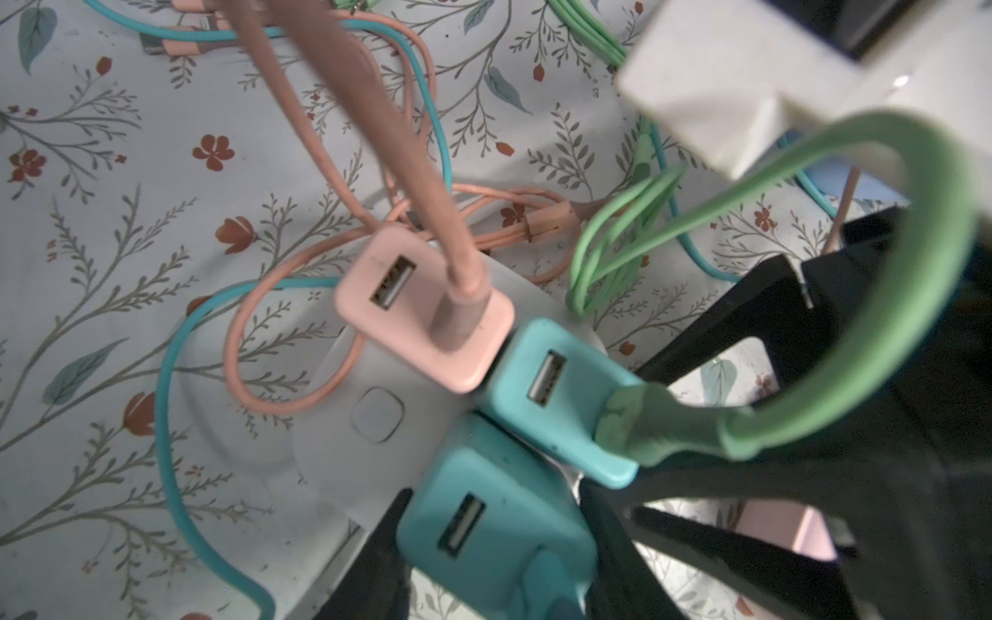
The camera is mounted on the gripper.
Going by the picture from the wrist, should the gripper shift up or shift down to point at the teal plug @ (549, 386)?
Answer: up
teleop check: sideways distance from claw to the teal plug @ (549, 386)? In metres, please.
Answer: right 0.015
What distance is the teal plug @ (549, 386) from the camera at? In metres, please.
Answer: 0.092
